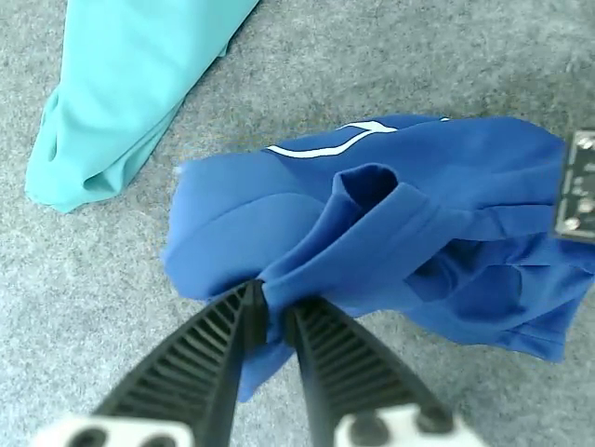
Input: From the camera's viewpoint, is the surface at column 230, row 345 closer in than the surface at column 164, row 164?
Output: Yes
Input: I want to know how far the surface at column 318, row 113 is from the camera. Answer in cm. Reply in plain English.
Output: The camera's distance to the surface at column 318, row 113 comes out to 28.3 centimetres.
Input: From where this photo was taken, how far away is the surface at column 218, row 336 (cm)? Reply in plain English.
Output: Seen from the camera, the surface at column 218, row 336 lies at a depth of 10.3 centimetres.
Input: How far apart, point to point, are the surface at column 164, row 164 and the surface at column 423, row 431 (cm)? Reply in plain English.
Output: The straight-line distance between the surface at column 164, row 164 and the surface at column 423, row 431 is 26.6 centimetres.
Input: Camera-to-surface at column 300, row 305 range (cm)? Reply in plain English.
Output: The distance between the lens and the surface at column 300, row 305 is 12.3 centimetres.
